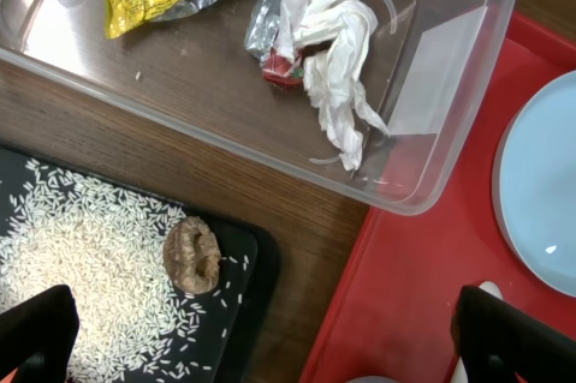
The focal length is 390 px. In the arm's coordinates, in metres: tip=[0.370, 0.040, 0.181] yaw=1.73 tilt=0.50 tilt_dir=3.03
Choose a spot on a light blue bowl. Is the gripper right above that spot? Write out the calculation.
Light blue bowl: pixel (574, 162)
Going straight down, the gripper lands at: (229, 220)
Offset right in the image ≈ 0.289 m
Offset up in the image ≈ 0.045 m
Image right, in the arm's axes = (cos(yaw), sin(yaw)) = (cos(1.73), sin(1.73)) = (-0.159, 0.987)
Image up, in the arm's axes = (-sin(yaw), cos(yaw)) = (-0.987, -0.159)
Move = offset right * image right + offset up * image up = 0.289 * (-0.159, 0.987) + 0.045 * (-0.987, -0.159) = (-0.090, 0.278) m
Goal = tip + move = (0.370, 0.040) + (-0.090, 0.278) = (0.280, 0.318) m
Distance to move = sqrt((-0.090)^2 + 0.278^2) = 0.292 m
Lined up (within 0.02 m)? 0.292 >= 0.02, so no
